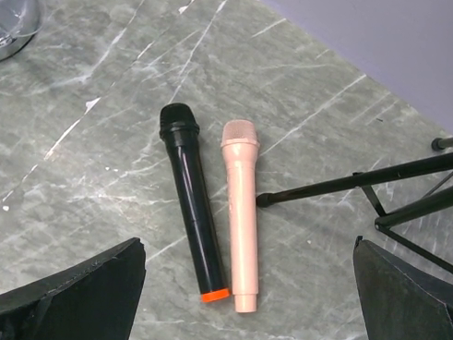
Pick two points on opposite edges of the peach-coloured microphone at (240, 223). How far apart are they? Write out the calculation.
Actual span ≈ 23.0 cm
Endpoints: (240, 120), (240, 311)
Apparent span = 311 − 120 = 191 px
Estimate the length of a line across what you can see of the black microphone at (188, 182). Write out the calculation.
Actual span ≈ 23.9 cm
Endpoints: (174, 104), (210, 301)
Apparent span = √((210 − 174)² + (301 − 104)²) = 200 px
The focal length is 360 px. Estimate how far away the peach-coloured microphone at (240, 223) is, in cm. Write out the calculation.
Distance = focal length × actual span ÷ apparent span = 360 × 23.0 ÷ 191 = 43.4 cm
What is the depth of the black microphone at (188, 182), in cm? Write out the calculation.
Distance = focal length × actual span ÷ apparent span = 360 × 23.9 ÷ 200 = 43.0 cm
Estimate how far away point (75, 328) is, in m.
0.095
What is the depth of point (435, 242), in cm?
50.8
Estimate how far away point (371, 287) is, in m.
0.124
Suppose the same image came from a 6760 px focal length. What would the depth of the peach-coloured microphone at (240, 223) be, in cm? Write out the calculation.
Distance = focal length × actual span ÷ apparent span = 6760 × 23.0 ÷ 191 = 814.0 cm
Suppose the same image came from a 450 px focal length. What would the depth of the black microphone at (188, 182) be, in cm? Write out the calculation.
Distance = focal length × actual span ÷ apparent span = 450 × 23.9 ÷ 200 = 53.8 cm
